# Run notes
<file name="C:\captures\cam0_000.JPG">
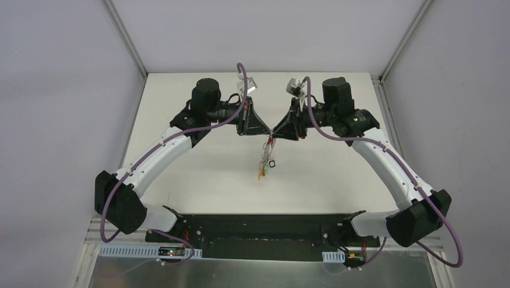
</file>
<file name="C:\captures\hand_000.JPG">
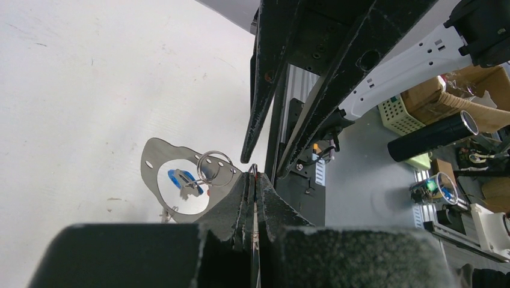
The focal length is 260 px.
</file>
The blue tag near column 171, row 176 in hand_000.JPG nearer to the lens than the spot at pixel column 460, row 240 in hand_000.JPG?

yes

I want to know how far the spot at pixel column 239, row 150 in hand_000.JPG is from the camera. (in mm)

507 mm

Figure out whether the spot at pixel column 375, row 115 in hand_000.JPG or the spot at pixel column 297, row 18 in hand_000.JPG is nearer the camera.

the spot at pixel column 297, row 18 in hand_000.JPG

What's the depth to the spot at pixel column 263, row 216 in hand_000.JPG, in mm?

84 mm

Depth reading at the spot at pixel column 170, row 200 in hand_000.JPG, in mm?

411 mm

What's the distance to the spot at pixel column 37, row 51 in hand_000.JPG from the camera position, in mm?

388 mm

